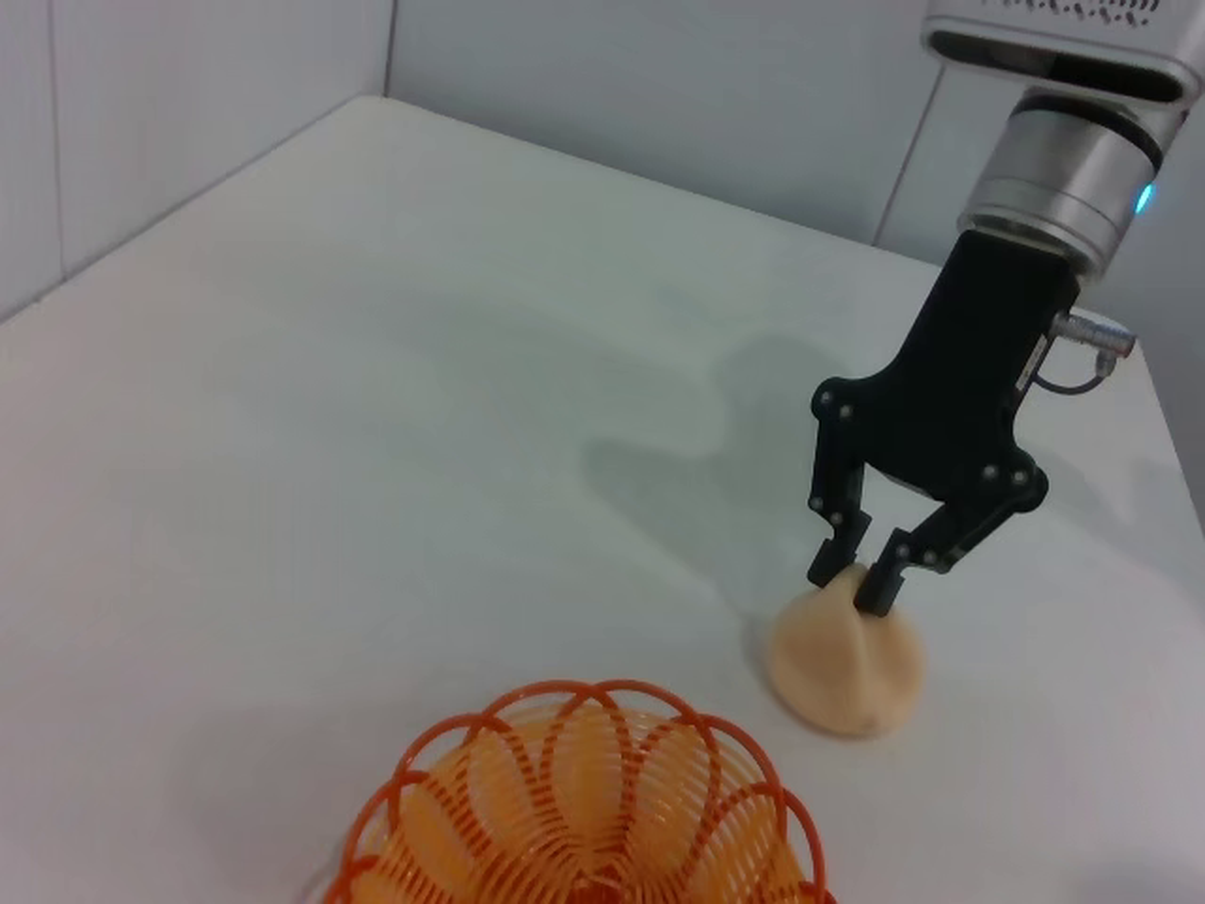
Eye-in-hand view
Operator: Jaw opening for the small pale peach pastry?
Robot: About 5.9 centimeters, judging by the image.
